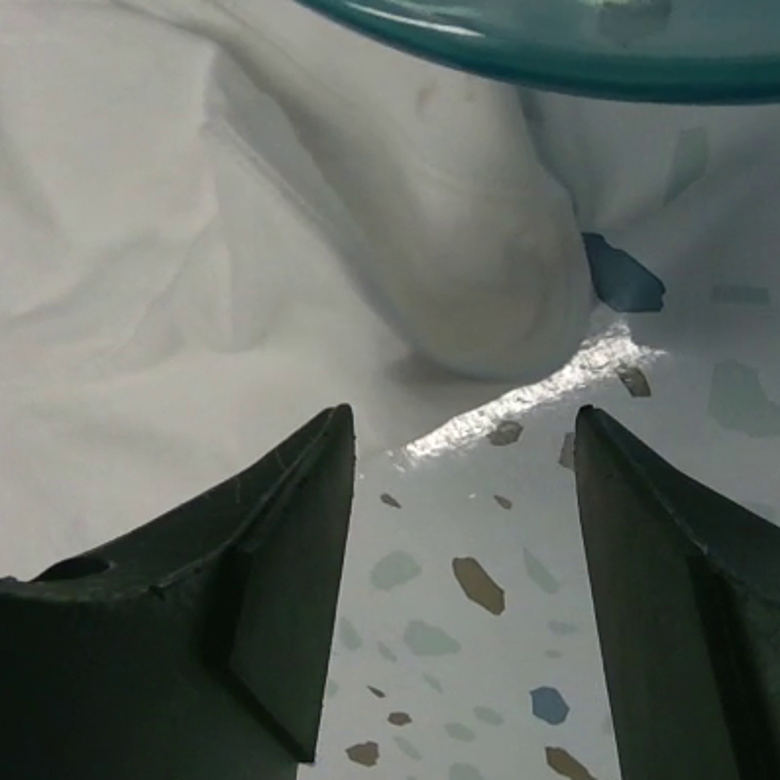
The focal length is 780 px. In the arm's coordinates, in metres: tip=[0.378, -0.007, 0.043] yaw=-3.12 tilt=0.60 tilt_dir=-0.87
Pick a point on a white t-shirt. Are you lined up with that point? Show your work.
White t-shirt: pixel (136, 199)
Going straight down, the gripper lands at: (492, 392)
Error right in the picture ≈ -0.104 m
Error up in the picture ≈ 0.028 m
Picture right, in the arm's axes = (cos(yaw), sin(yaw)) = (cos(-3.12), sin(-3.12)) = (-1.000, -0.022)
Picture up, in the arm's axes = (-sin(yaw), cos(yaw)) = (0.022, -1.000)
Move = error right × picture right + error up × picture up = -0.104 × (-1.000, -0.022) + 0.028 × (0.022, -1.000) = (0.105, -0.026) m
Target = tip + move = (0.378, -0.007) + (0.105, -0.026) = (0.483, -0.033) m
Distance to move = √(0.105² + (-0.026)²) = 0.108 m
Lined up (within 0.02 m)? 0.108 ≥ 0.02, so no
